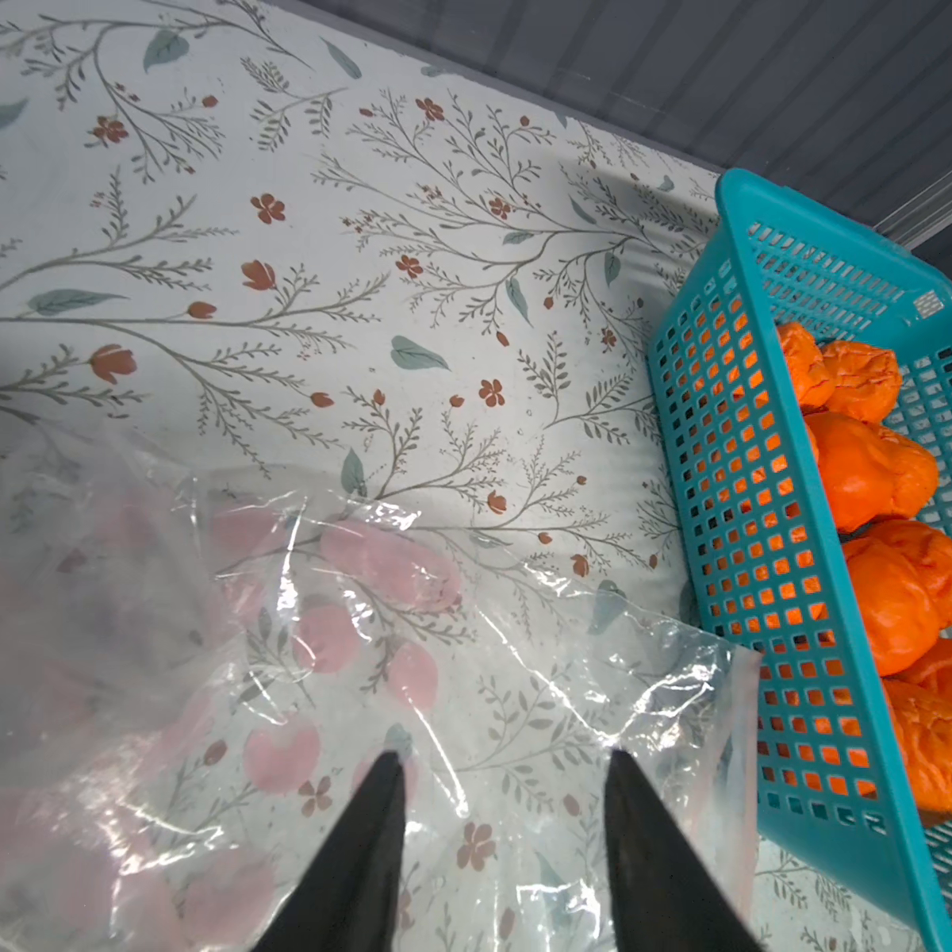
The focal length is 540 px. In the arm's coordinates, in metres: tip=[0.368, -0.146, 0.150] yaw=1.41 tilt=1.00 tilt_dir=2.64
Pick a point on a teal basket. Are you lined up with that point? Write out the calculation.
Teal basket: at (835, 232)
Where the gripper would land if lowered straight down: (339, 763)
Gap right in the image: about 0.245 m
Gap up in the image: about 0.275 m
Image right, in the arm's axes = (cos(yaw), sin(yaw)) = (cos(1.41), sin(1.41)) = (0.160, 0.987)
Image up, in the arm's axes = (-sin(yaw), cos(yaw)) = (-0.987, 0.160)
Move = gap right * image right + gap up * image up = 0.245 * (0.160, 0.987) + 0.275 * (-0.987, 0.160) = (-0.232, 0.286) m
New position = tip + move = (0.368, -0.146) + (-0.232, 0.286) = (0.136, 0.140) m
Length of the move = sqrt((-0.232)^2 + 0.286^2) = 0.368 m
Lined up (within 0.02 m)? 0.368 >= 0.02, so no
